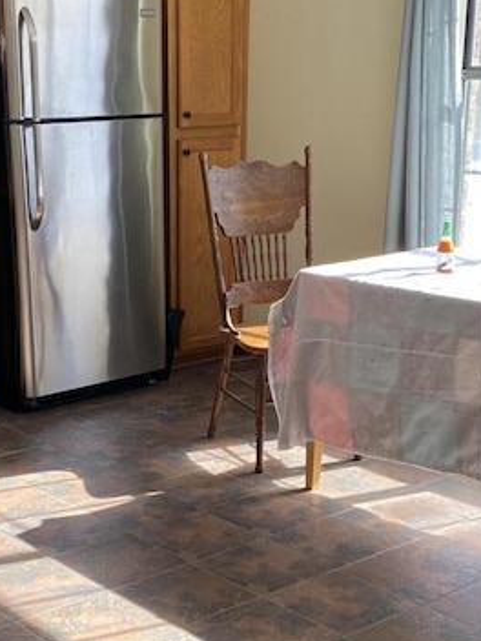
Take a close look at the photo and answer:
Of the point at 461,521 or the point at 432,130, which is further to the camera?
the point at 432,130

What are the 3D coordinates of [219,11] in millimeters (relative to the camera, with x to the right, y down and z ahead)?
(-100, -1368, 5338)

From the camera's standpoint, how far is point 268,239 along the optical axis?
15.3 ft

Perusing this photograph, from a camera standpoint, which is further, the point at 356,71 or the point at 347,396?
the point at 356,71

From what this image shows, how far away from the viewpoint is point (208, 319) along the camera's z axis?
17.9 feet

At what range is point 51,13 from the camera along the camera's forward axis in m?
4.55

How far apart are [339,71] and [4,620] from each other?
308 centimetres

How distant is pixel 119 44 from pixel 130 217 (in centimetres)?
69

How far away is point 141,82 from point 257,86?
79cm

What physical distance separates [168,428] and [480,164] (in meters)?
1.61

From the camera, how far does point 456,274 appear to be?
11.6 ft

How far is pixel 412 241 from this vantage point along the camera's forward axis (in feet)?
15.5

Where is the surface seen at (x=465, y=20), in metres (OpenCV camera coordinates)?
(0.86, -1.15, 4.69)

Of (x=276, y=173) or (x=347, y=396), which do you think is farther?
(x=276, y=173)

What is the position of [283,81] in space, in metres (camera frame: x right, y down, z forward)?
(0.19, -1.07, 5.40)

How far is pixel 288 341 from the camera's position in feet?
12.2

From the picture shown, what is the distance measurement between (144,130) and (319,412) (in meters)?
1.83

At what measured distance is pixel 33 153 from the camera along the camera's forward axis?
4549mm

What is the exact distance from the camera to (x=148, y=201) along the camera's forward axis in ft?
16.4

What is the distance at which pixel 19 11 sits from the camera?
14.6ft

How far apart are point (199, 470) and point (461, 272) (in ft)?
3.73
